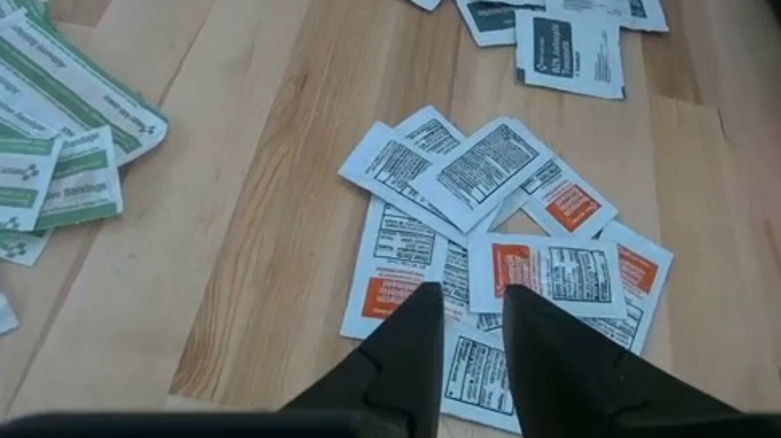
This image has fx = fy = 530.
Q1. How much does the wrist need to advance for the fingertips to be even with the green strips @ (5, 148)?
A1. 8.7 centimeters

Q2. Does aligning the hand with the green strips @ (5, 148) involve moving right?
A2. nope

